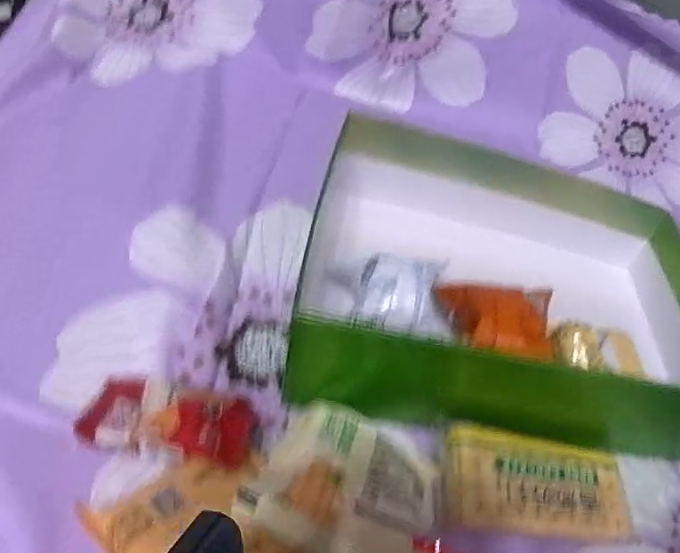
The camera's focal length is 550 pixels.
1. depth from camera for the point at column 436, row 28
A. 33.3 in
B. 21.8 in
B. 21.8 in
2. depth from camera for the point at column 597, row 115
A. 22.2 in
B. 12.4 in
A. 22.2 in
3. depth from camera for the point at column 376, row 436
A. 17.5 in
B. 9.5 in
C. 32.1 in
B. 9.5 in
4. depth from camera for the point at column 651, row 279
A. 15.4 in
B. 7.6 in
A. 15.4 in
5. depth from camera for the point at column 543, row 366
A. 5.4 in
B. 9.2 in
B. 9.2 in
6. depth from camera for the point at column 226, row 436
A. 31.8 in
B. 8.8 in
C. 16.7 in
B. 8.8 in
